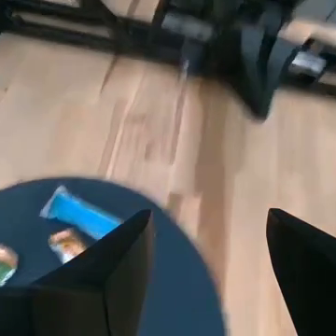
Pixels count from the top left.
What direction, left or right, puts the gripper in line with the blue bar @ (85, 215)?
Left
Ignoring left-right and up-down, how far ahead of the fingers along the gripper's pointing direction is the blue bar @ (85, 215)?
Approximately 23.0 cm
